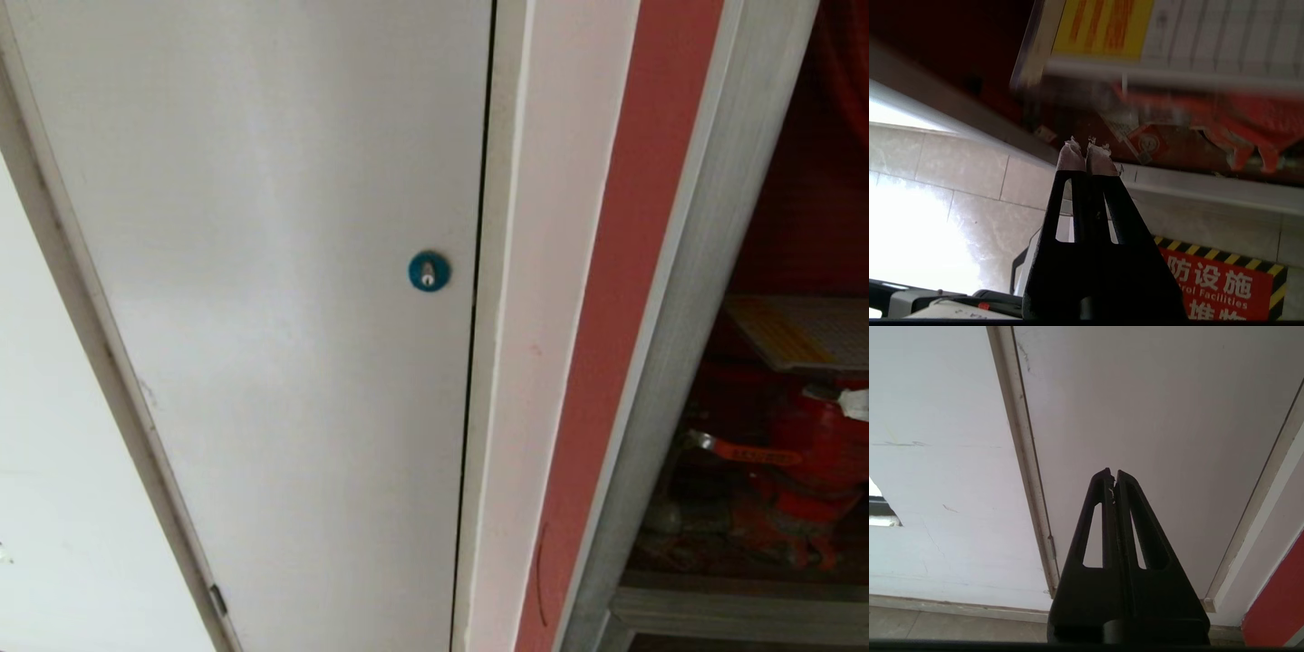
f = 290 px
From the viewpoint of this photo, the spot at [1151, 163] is 36 centimeters away.
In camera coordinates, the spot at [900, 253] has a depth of 160 centimeters.
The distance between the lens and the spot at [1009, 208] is 146 centimeters.
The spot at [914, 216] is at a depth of 162 centimeters.
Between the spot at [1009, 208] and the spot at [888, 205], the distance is 84 centimeters.
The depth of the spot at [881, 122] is 170 centimeters.
